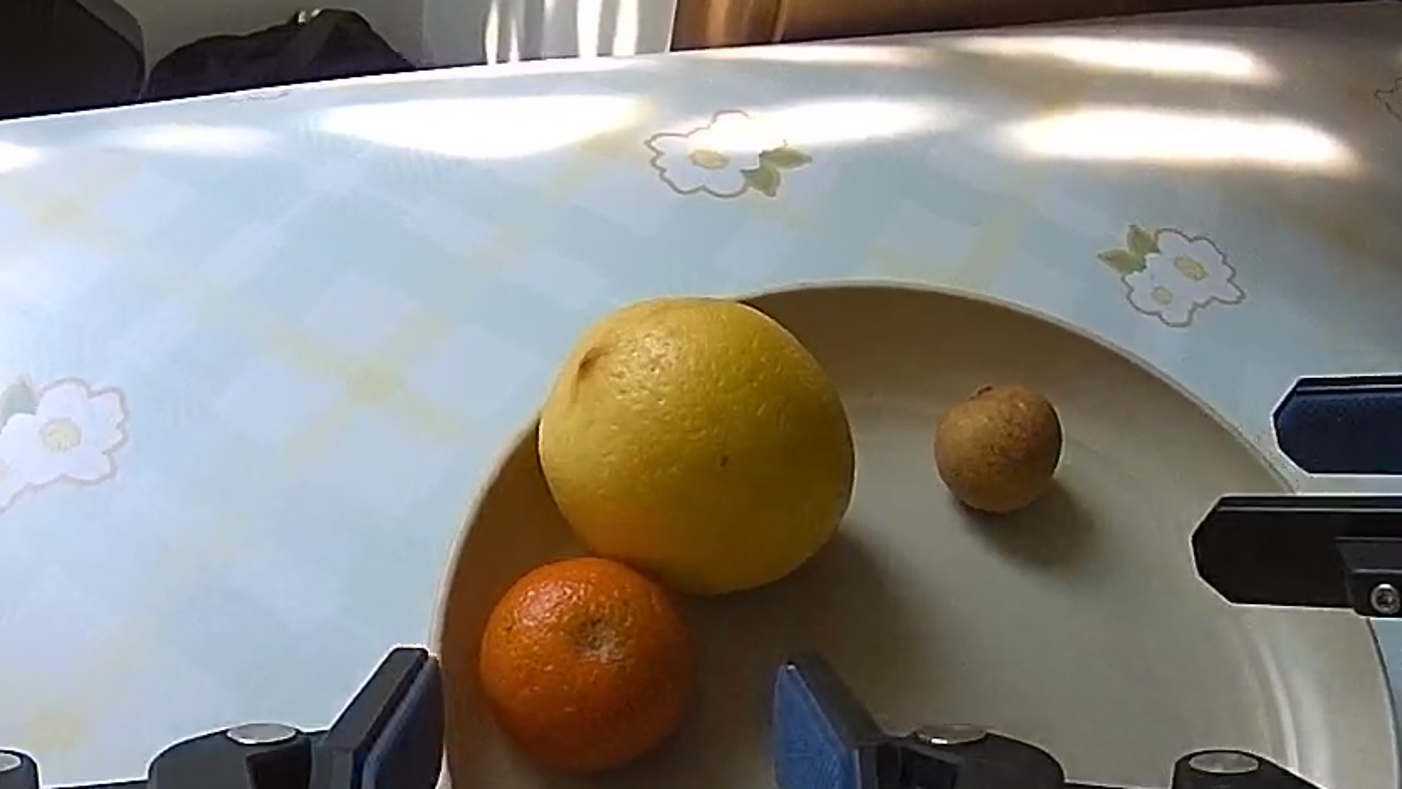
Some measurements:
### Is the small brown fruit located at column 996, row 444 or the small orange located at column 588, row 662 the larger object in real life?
the small orange

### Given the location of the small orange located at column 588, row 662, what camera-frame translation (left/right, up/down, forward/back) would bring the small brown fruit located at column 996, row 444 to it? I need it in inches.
3 inches left; 1 inch down; 2 inches back

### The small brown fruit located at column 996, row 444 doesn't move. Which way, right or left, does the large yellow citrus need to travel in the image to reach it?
right

